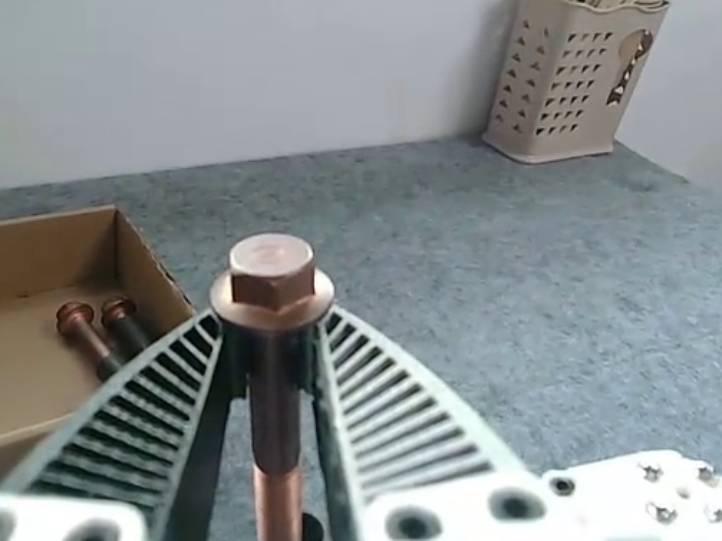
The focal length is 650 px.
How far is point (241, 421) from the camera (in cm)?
32.4
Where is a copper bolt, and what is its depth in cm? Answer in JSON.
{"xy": [273, 286], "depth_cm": 11.1}
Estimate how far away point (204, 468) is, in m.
0.099
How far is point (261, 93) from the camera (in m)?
0.541
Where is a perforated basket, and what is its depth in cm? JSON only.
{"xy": [572, 56], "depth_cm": 59.9}
